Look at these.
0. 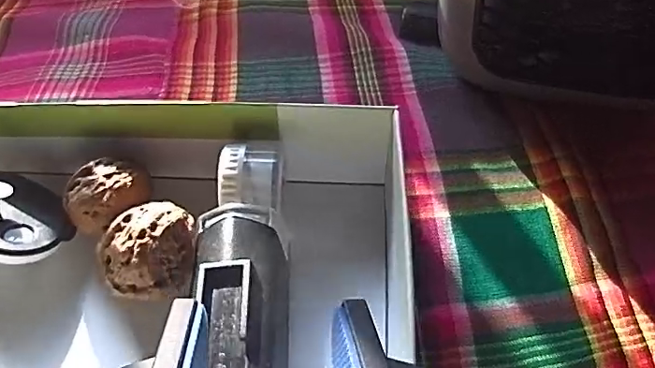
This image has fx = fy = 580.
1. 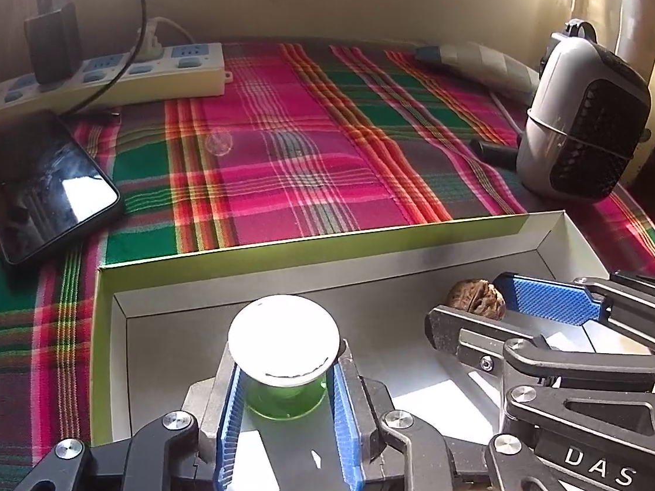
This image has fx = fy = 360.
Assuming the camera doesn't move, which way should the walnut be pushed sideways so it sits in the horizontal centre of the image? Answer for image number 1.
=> left
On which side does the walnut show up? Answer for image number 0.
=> left
